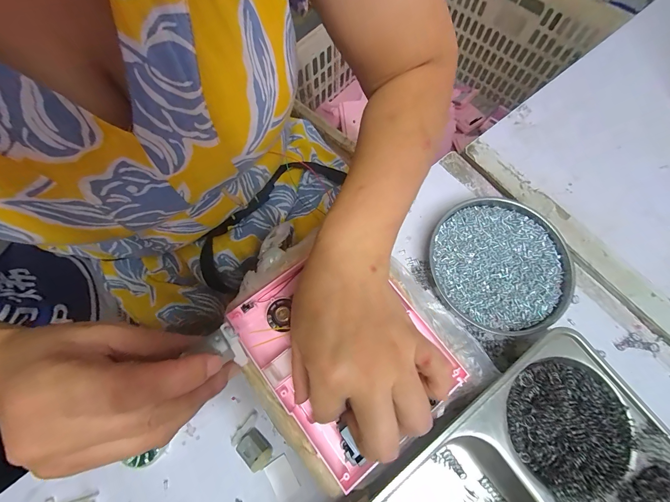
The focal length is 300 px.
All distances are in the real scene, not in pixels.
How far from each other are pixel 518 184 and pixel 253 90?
0.296m

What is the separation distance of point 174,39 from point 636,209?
0.443 meters

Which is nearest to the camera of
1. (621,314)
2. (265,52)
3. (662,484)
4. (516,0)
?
(265,52)

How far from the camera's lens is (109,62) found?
0.173 metres

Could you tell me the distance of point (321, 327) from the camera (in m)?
0.182

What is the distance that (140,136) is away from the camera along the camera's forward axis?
17.5 centimetres

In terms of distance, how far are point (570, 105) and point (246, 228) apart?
16.84 inches

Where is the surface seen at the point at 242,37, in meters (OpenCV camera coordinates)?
(-0.056, -0.129, 0.181)

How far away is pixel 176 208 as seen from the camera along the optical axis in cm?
22.9

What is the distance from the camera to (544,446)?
23.4 cm

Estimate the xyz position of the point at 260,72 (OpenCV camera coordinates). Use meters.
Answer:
(-0.050, -0.119, 0.201)

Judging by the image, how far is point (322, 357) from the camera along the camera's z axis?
17.7cm

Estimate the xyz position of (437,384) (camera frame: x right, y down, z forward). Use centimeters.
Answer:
(6.4, 8.4, 18.9)

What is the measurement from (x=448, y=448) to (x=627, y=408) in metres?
0.142

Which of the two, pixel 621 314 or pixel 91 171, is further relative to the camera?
pixel 621 314

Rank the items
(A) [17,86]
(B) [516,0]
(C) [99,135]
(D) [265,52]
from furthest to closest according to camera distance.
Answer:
(B) [516,0] > (D) [265,52] > (C) [99,135] > (A) [17,86]

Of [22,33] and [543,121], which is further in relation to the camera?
[543,121]

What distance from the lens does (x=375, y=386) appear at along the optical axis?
174mm

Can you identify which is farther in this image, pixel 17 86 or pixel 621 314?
pixel 621 314

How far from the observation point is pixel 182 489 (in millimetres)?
252

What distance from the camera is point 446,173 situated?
352mm

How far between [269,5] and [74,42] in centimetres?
10.9

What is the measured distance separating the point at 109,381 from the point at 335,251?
136mm
